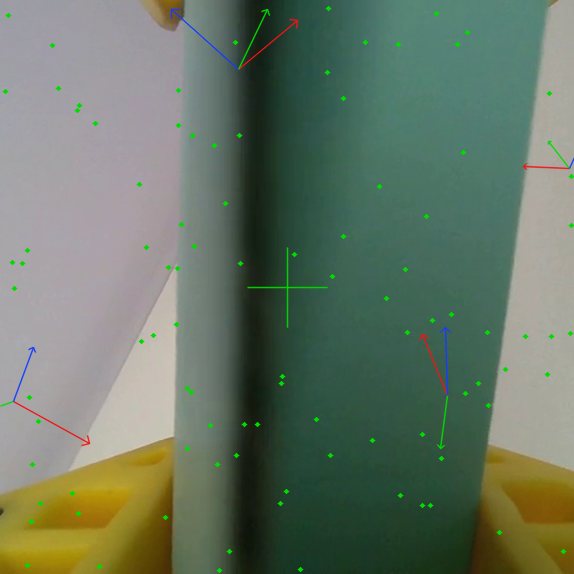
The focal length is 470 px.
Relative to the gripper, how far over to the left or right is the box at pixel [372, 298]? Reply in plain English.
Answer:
Measured left/right from the fingertips, the box at pixel [372, 298] sits 0.8 cm to the right.
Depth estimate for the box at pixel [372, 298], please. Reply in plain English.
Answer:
In camera coordinates, the box at pixel [372, 298] has a depth of 5.7 cm.
